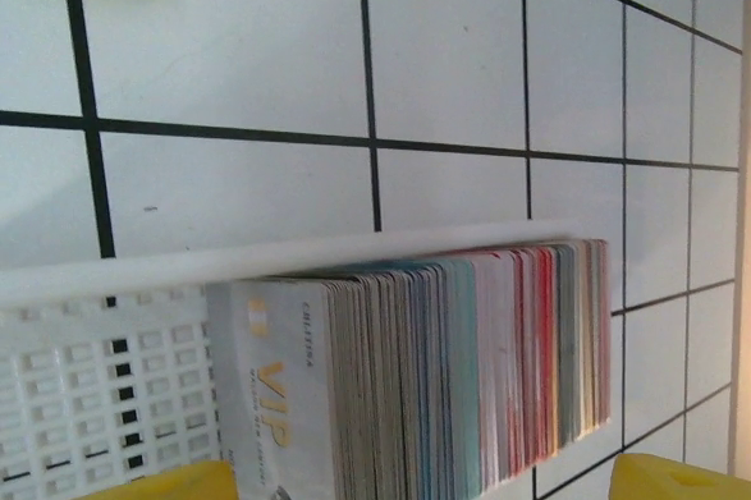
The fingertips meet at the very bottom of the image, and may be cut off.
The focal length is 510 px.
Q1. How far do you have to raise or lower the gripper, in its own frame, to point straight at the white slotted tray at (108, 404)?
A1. down 2.6 centimeters

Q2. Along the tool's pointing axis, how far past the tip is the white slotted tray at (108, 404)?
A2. 5.4 centimeters

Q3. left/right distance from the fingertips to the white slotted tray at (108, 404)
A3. left 9.4 centimeters

